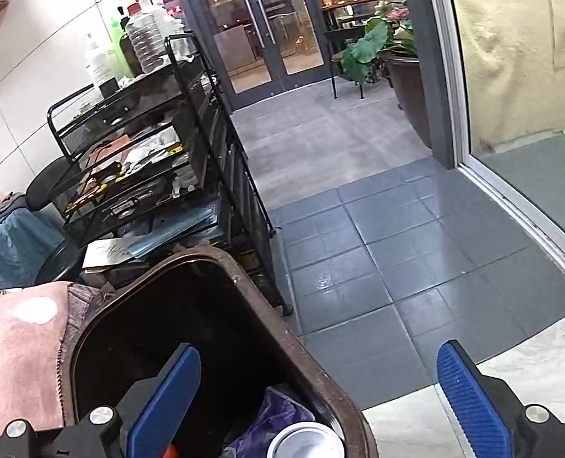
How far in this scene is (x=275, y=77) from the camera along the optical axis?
395.3cm

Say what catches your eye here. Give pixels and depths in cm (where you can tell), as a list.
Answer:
- purple bag (269, 424): 40.3 cm
- white cup lid (307, 457): 35.2 cm
- black mesh cart (149, 167)
- sliding glass door (543, 112)

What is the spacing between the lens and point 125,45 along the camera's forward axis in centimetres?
65.9

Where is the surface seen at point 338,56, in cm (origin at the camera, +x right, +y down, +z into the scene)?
(56.7, -191.4, 333.4)

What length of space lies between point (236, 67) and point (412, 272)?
147.80 inches

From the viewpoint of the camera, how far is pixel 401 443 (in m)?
0.63

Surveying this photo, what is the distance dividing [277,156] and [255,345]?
2.16 meters

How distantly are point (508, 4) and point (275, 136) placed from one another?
211.5 cm

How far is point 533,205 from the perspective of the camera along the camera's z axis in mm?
959

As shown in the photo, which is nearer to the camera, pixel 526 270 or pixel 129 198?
pixel 129 198

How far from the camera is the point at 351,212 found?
4.820 ft

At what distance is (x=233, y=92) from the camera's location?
4.09m

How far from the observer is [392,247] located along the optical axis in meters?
1.19

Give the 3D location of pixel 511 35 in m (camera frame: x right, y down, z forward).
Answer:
(0.934, -0.866, 1.018)

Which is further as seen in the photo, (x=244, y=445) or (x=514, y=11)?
(x=514, y=11)

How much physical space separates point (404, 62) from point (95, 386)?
176.8 cm

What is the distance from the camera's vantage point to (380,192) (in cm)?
152.4

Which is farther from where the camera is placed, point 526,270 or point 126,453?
point 526,270
